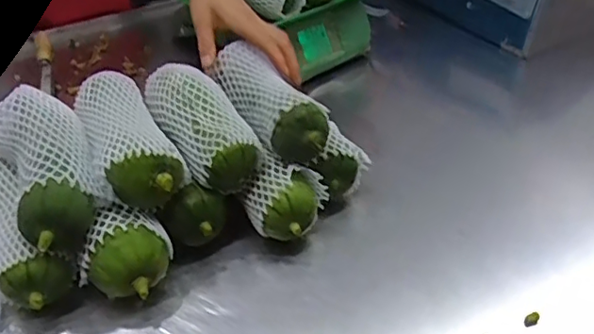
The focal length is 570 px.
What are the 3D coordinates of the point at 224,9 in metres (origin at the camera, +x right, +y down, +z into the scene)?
(-0.082, -0.179, 0.654)

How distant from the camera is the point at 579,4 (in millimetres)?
901

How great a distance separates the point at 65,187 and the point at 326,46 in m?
0.472

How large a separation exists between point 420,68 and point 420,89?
0.125 ft

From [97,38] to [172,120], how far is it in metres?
0.418

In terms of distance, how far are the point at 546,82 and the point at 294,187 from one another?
0.566 m

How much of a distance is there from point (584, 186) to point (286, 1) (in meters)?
0.754

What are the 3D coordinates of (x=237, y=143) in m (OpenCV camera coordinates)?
(-0.060, -0.023, 0.573)

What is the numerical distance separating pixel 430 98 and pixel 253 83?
1.636 ft

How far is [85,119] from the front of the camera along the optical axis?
1.998ft

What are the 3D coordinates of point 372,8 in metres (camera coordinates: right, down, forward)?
(0.136, -0.283, 1.026)

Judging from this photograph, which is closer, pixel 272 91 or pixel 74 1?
pixel 272 91

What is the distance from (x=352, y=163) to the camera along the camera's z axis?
652 mm

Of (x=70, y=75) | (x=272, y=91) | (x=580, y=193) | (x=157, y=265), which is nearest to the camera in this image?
(x=157, y=265)

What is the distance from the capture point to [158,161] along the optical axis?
54.7 cm

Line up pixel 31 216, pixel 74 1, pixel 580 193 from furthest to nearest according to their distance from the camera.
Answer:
pixel 580 193
pixel 74 1
pixel 31 216

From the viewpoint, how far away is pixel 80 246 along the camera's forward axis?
544 mm

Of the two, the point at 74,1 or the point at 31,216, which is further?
the point at 74,1

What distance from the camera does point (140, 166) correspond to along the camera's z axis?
53.9 centimetres

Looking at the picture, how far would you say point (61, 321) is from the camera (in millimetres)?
551

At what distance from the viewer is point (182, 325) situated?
556 millimetres

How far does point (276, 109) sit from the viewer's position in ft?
1.975
